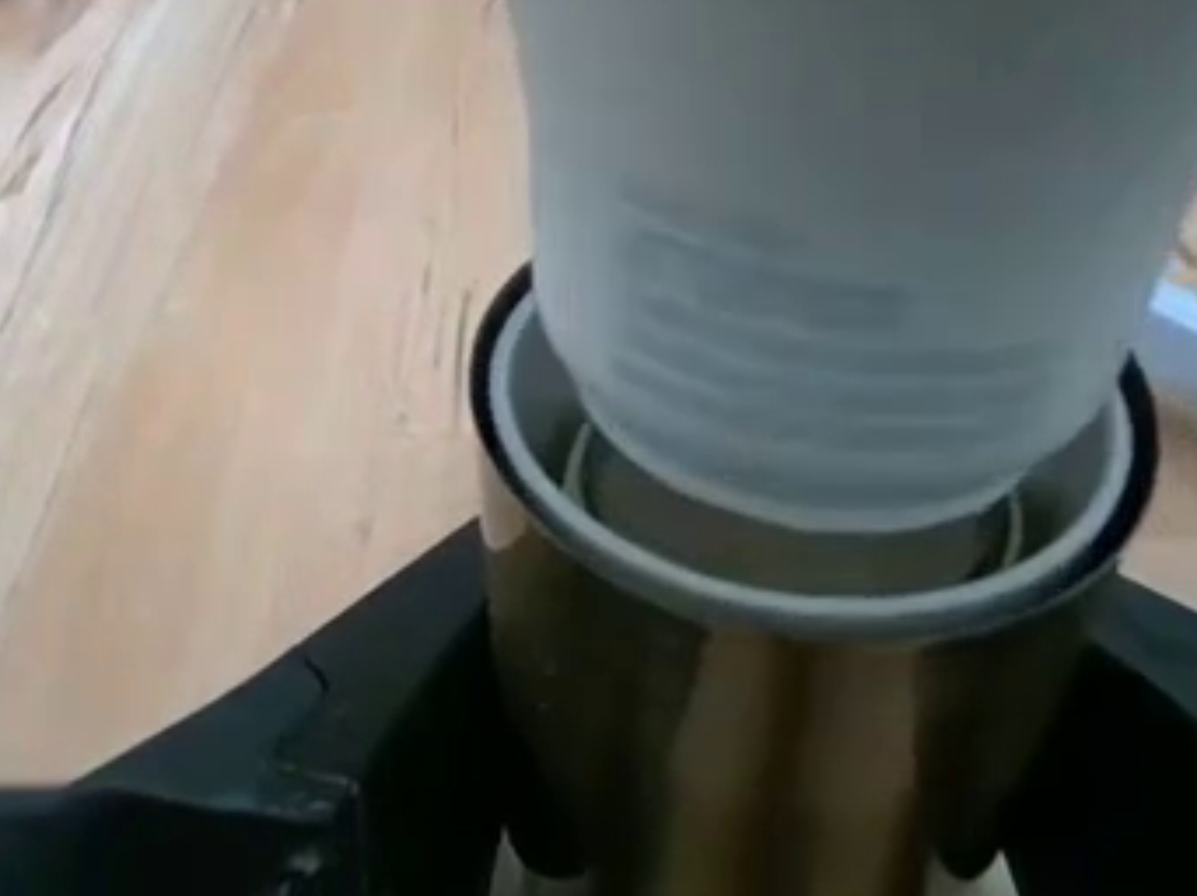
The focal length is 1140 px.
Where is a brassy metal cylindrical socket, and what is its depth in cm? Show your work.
Pixel: (775, 733)
Endpoints: (491, 629), (1079, 629)
Apparent size = 1079 - 491 = 588 px
Physical size ≈ 3.9 cm
Depth = focal length · physical size / apparent size = 1140 · 3.9 / 588 = 7.6 cm
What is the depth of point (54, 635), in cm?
14.7
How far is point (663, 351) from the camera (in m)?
0.06
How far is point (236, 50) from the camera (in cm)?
27.9
